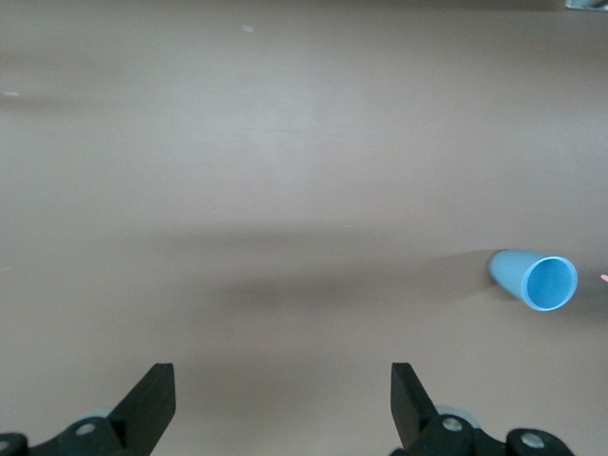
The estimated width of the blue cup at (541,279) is 7.3 cm.
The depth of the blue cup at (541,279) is 54.9 cm.
